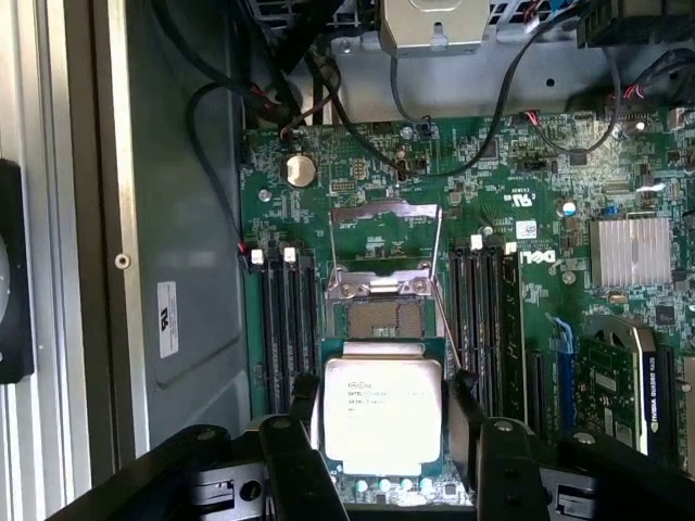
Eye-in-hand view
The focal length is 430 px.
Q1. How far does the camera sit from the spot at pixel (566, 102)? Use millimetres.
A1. 287 millimetres

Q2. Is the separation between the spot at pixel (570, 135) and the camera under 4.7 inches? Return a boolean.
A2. False

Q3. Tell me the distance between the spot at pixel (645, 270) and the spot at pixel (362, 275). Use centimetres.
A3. 17.7 centimetres

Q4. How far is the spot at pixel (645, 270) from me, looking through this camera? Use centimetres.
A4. 26.4 centimetres

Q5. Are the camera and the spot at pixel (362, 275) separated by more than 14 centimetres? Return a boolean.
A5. True

